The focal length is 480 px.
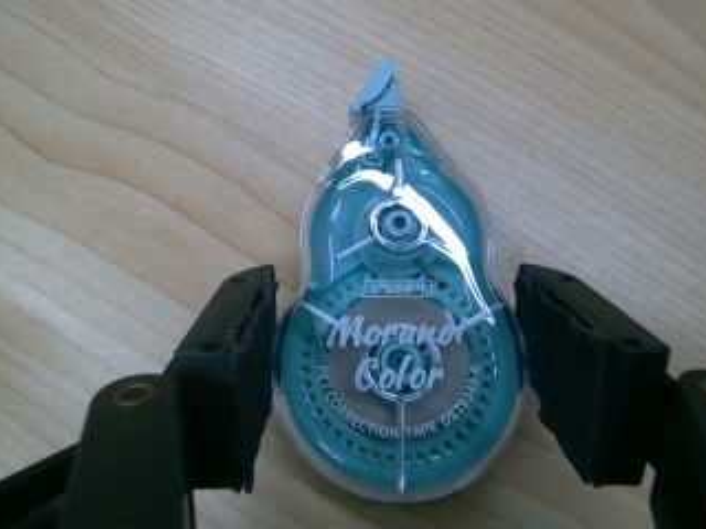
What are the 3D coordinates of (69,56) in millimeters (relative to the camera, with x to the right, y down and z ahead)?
(-79, -58, 133)

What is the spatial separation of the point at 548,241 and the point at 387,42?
0.069m

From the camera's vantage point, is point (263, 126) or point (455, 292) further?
point (263, 126)

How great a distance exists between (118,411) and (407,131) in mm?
68

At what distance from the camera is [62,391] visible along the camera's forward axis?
0.115m

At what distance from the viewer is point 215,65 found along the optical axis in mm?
131

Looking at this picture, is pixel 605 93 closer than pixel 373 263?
No

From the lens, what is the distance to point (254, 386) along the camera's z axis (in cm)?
7.7

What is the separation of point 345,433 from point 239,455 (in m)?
0.020

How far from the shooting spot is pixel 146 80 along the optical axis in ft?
0.429

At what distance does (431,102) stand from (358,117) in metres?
0.040

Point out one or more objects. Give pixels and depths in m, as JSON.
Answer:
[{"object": "table", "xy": [54, 166], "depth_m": 0.126}, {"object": "correction tape", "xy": [400, 353], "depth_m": 0.084}]

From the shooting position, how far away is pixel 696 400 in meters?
0.062

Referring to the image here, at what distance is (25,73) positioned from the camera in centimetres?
13.2

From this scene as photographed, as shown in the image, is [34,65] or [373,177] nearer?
[373,177]

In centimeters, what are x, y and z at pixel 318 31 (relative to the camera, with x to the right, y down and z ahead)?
(-0.9, -6.5, 13.3)

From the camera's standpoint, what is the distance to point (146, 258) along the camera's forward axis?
0.121 m

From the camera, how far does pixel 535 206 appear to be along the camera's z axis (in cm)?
12.2
